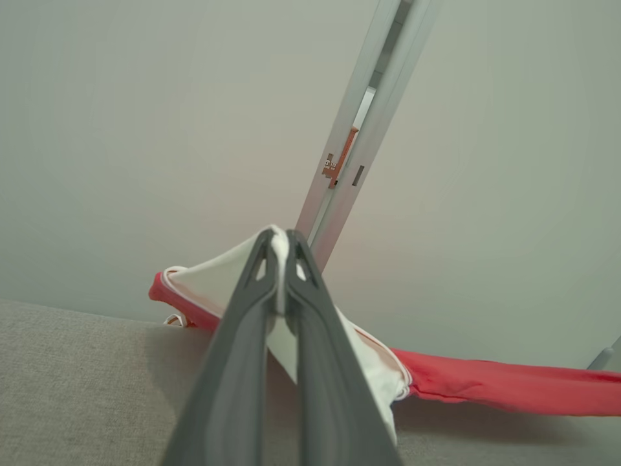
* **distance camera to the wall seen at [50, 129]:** 15 inches
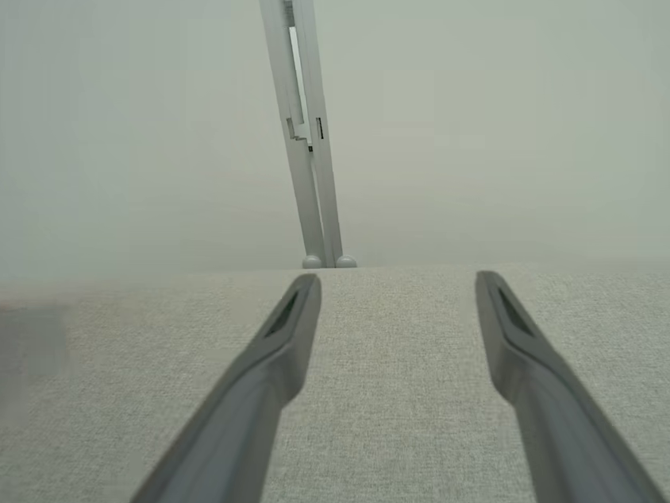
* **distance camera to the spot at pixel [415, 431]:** 9 inches
